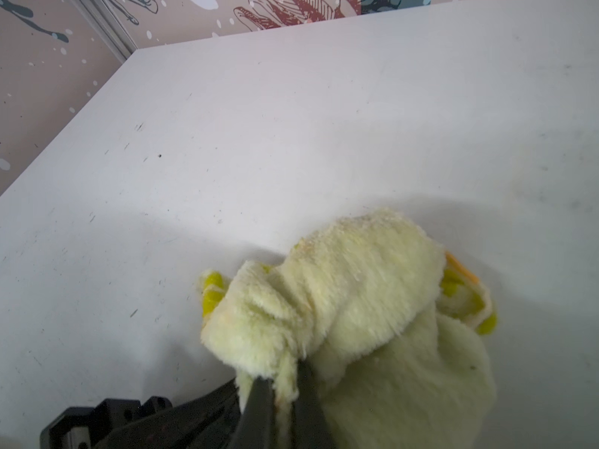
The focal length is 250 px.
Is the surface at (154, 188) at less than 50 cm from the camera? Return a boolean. true
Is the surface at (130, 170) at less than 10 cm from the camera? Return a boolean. false
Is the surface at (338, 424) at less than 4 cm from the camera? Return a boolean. false
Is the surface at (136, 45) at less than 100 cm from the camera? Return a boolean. true
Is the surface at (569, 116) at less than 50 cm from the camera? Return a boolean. true
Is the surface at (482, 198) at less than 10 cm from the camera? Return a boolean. false
